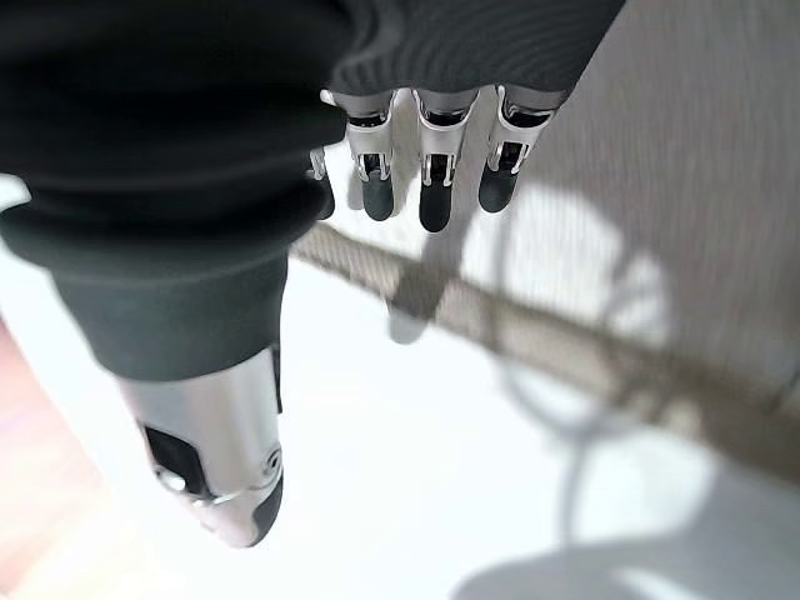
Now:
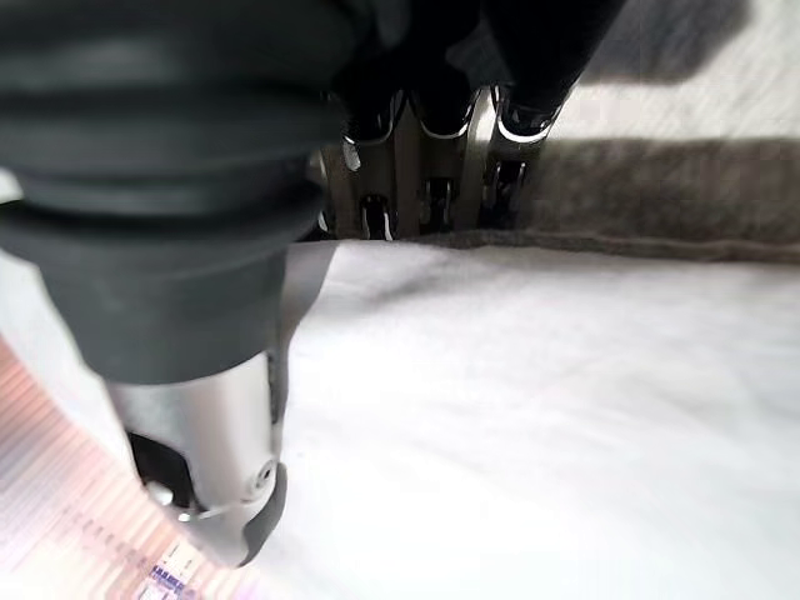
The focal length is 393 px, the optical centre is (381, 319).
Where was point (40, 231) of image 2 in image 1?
on the gripper
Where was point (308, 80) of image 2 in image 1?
on the gripper
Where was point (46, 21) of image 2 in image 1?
on the gripper
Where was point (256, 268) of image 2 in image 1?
on the gripper
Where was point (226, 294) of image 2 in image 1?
on the gripper
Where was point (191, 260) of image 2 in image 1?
on the gripper
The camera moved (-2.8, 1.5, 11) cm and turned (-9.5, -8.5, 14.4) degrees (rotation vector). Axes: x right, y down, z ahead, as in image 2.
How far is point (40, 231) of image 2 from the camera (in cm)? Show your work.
In image 1: it moves with the camera, so can't triangulate
Depth by eye ≈ 5.0 cm
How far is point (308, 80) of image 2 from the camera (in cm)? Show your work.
In image 1: it moves with the camera, so can't triangulate
Depth by eye ≈ 5.3 cm
